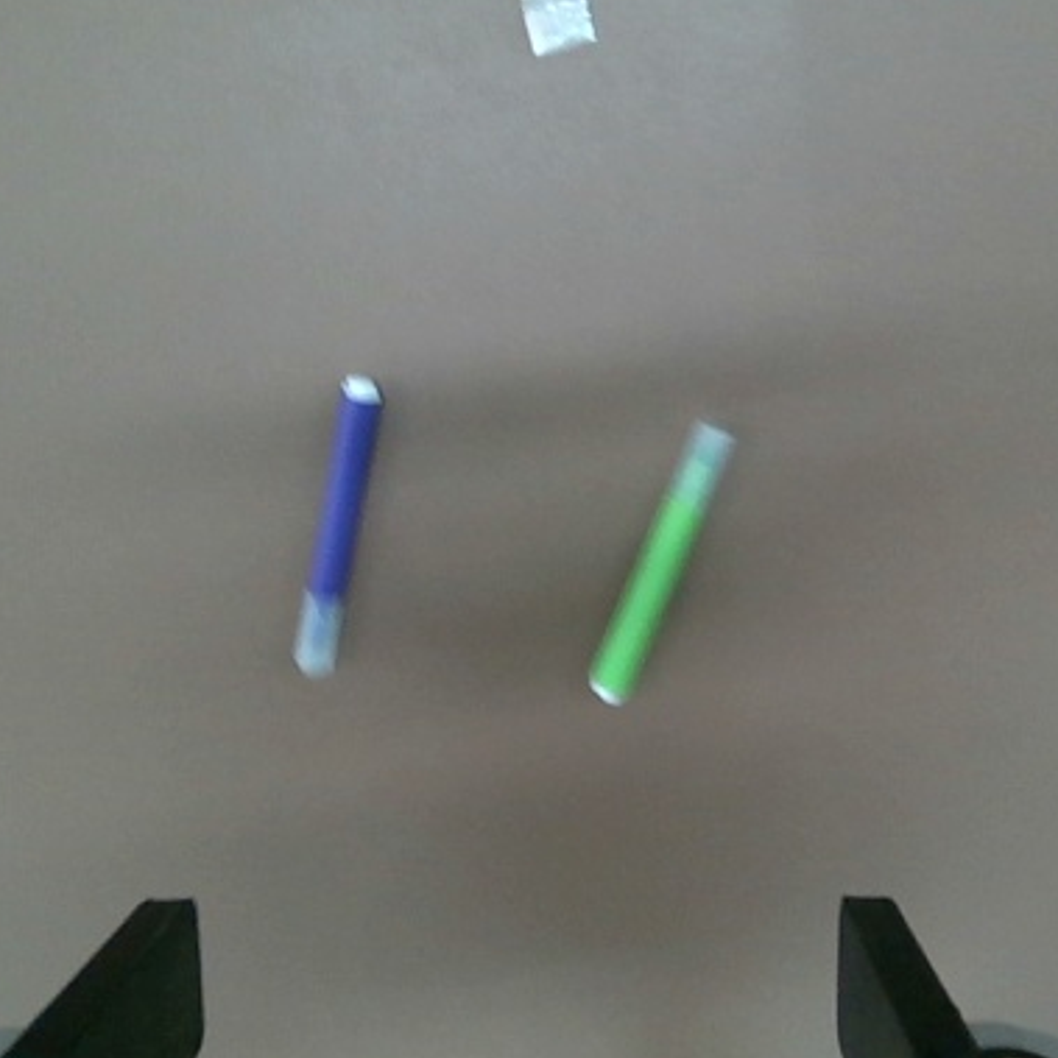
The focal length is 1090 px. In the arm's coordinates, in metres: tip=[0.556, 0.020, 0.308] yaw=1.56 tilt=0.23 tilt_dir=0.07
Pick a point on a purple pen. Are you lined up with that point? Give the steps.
Purple pen: at (336, 523)
Going straight down, the gripper lands at: (549, 432)
Error right in the image ≈ -0.092 m
Error up in the image ≈ -0.036 m
Image right, in the arm's axes = (cos(yaw), sin(yaw)) = (cos(1.56), sin(1.56)) = (0.011, 1.000)
Image up, in the arm's axes = (-sin(yaw), cos(yaw)) = (-1.000, 0.011)
Move = error right * image right + error up * image up = -0.092 * (0.011, 1.000) + (-0.036) * (-1.000, 0.011) = (0.035, -0.092) m
Goal = tip + move = (0.556, 0.020) + (0.035, -0.092) = (0.591, -0.072) m
Distance to move = sqrt(0.035^2 + (-0.092)^2) = 0.098 m
Lined up (within 0.02 m)? 0.098 >= 0.02, so no
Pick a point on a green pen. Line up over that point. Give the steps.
Green pen: at (660, 562)
Going straight down, the gripper lands at: (549, 432)
Error right in the image ≈ 0.047 m
Error up in the image ≈ -0.057 m
Image right, in the arm's axes = (cos(yaw), sin(yaw)) = (cos(1.56), sin(1.56)) = (0.011, 1.000)
Image up, in the arm's axes = (-sin(yaw), cos(yaw)) = (-1.000, 0.011)
Move = error right * image right + error up * image up = 0.047 * (0.011, 1.000) + (-0.057) * (-1.000, 0.011) = (0.058, 0.046) m
Goal = tip + move = (0.556, 0.020) + (0.058, 0.046) = (0.614, 0.066) m
Distance to move = sqrt(0.058^2 + 0.046^2) = 0.074 m
Lined up before the move (within 0.02 m)? 0.074 >= 0.02, so no
